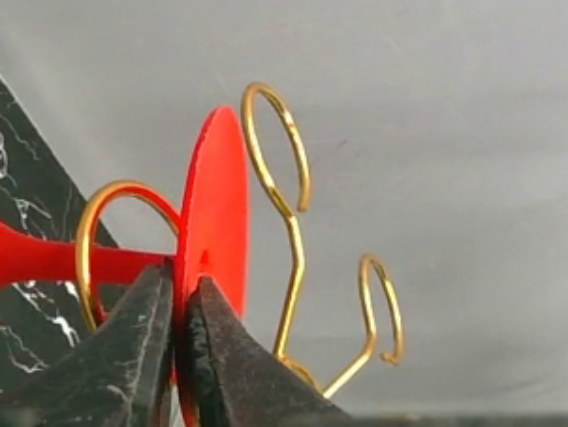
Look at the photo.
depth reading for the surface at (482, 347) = 74.9 centimeters
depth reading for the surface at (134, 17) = 56.3 centimeters
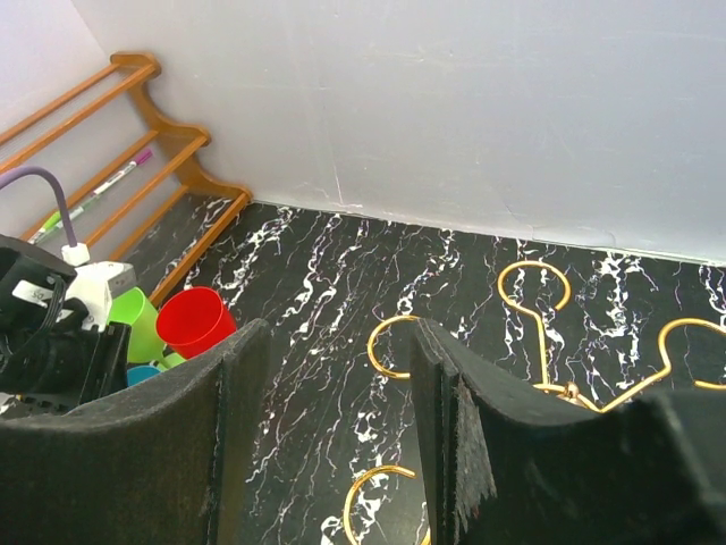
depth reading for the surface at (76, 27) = 73.2 centimeters
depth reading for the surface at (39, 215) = 72.7 centimeters
